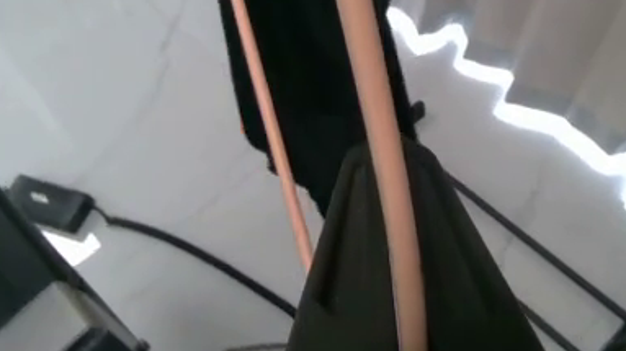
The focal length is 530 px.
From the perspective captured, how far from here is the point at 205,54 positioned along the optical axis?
1571mm

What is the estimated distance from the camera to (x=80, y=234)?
1.263 meters

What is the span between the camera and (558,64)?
1.234m

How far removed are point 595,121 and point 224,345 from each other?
1.004 m

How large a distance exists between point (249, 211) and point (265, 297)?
0.225m

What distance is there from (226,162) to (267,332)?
1.497ft

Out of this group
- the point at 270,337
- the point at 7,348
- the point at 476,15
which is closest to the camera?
the point at 7,348

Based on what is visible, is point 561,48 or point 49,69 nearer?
point 561,48

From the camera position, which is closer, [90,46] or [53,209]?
[53,209]

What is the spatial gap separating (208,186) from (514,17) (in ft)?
2.874

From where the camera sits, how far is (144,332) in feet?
3.708

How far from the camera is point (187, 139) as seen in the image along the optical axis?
55.37 inches

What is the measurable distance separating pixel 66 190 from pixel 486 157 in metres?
1.031

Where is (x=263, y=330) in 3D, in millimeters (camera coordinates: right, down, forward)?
(-103, 326, 1121)

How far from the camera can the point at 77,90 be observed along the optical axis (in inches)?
59.49

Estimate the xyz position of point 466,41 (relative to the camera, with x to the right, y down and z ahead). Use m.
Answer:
(0.436, -0.381, 1.471)

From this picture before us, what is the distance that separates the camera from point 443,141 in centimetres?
136.1

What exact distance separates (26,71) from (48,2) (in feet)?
0.969

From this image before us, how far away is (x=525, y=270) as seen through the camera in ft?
3.823

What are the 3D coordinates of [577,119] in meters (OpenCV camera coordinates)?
(0.662, -0.139, 1.280)

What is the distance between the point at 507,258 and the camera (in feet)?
3.874

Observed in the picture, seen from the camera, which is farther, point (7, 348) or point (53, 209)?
point (53, 209)

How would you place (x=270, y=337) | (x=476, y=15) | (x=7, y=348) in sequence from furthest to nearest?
(x=476, y=15) → (x=270, y=337) → (x=7, y=348)
